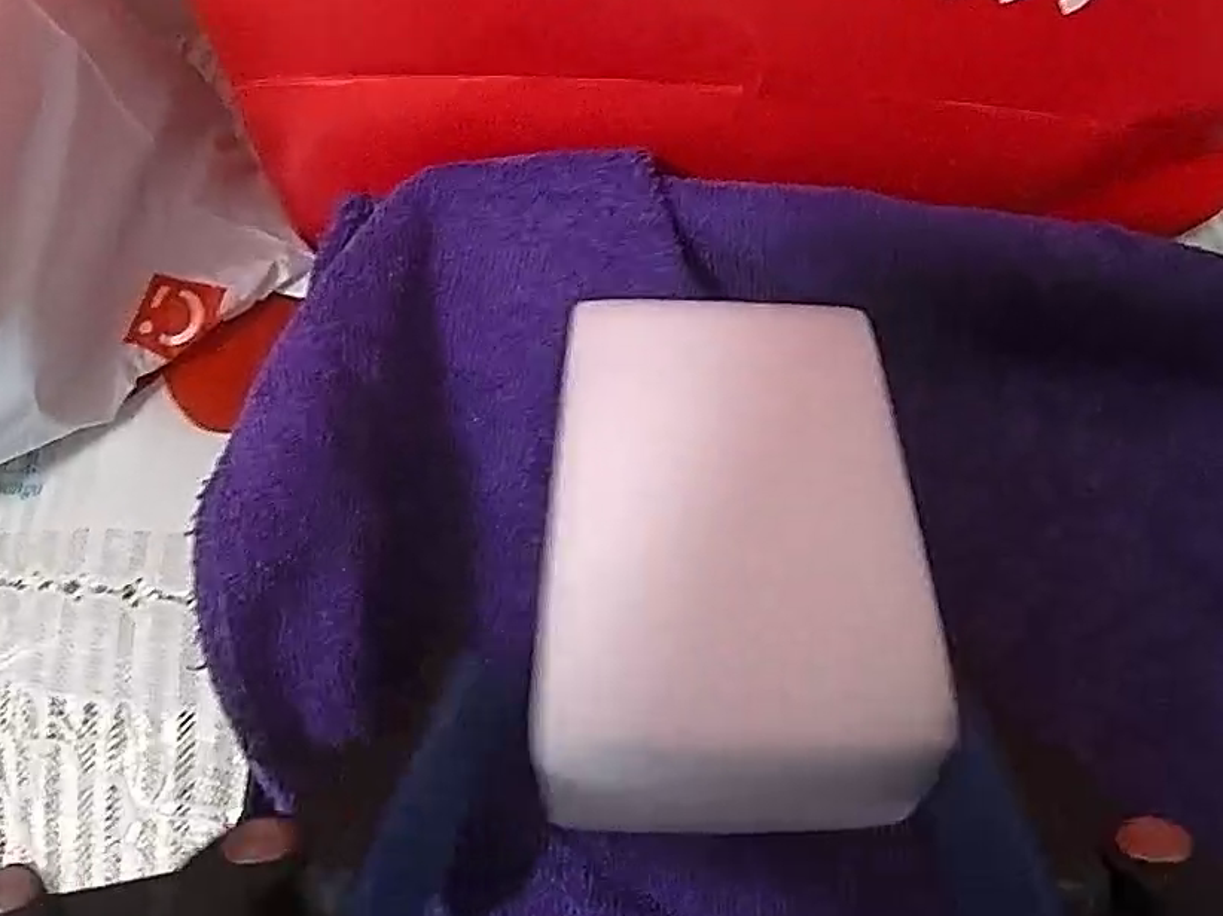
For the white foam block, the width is 2 inches.
